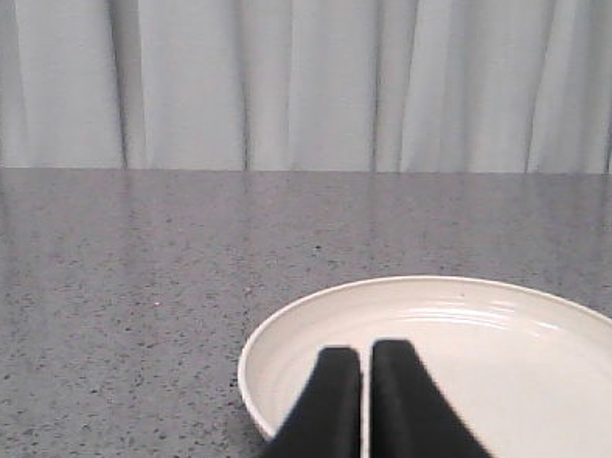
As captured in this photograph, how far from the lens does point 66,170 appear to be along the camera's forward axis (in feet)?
2.568

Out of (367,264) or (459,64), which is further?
(459,64)

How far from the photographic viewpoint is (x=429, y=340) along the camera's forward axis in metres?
0.415

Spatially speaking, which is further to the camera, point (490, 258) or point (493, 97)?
point (493, 97)

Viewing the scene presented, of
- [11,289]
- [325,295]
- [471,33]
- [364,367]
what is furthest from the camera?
[471,33]

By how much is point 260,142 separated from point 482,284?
1.289 feet

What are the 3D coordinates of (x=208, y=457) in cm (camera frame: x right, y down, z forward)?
(-4.1, 9.8, 34.0)

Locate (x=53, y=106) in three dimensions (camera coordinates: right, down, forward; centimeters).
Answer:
(-24.2, -11.9, 76.3)

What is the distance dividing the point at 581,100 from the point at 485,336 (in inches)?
16.63

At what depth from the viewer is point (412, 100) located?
0.753 meters

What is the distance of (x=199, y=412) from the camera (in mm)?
374

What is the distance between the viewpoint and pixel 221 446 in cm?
34.7

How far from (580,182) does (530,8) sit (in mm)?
178

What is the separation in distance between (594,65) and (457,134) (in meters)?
0.151

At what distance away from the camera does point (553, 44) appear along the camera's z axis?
73.0 cm

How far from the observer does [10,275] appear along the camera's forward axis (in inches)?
20.98

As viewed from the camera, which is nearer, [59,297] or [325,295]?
[325,295]

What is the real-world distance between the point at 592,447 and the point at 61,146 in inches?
23.77

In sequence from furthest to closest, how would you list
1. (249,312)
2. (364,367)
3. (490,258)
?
(490,258) > (249,312) > (364,367)

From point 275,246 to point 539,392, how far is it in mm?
260

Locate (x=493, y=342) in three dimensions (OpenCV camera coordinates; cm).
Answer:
(10.1, 6.1, 41.1)

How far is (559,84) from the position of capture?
2.436 feet

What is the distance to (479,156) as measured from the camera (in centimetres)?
78.5
